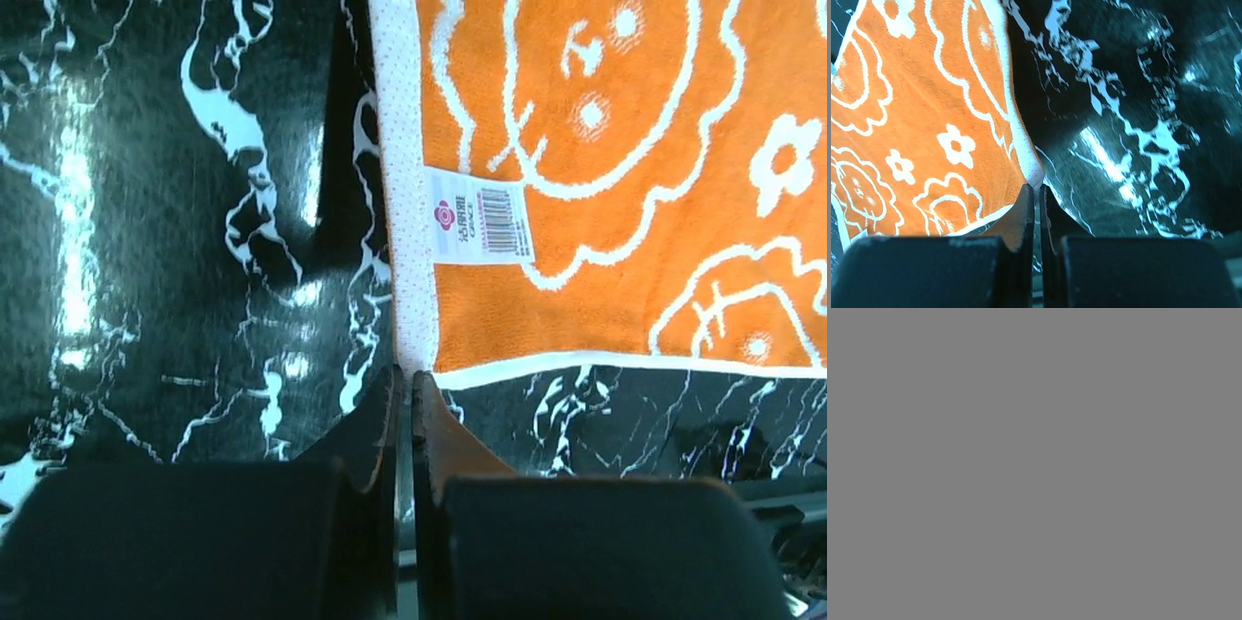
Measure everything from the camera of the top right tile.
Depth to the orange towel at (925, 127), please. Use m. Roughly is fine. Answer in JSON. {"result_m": 0.28}
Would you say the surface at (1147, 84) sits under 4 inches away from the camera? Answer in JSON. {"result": false}
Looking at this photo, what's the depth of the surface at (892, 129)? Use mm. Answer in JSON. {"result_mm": 306}
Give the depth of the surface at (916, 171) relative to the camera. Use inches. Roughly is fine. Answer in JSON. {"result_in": 13}
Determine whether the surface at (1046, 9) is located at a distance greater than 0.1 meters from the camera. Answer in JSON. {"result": true}
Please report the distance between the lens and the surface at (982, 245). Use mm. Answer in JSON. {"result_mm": 39}
